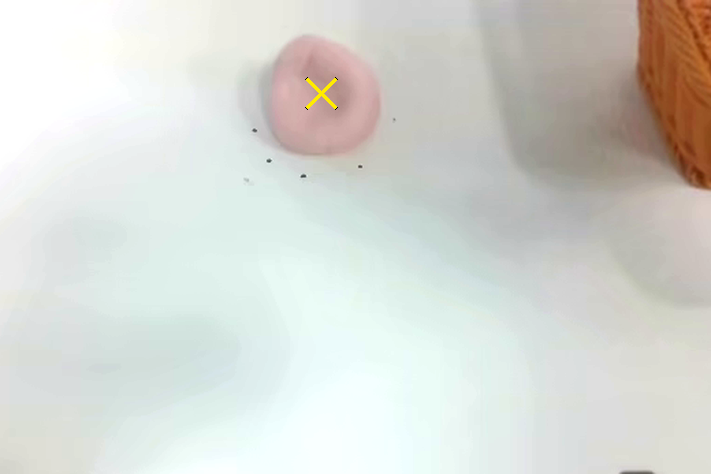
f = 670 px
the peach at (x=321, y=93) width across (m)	0.083
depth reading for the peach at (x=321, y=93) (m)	0.472
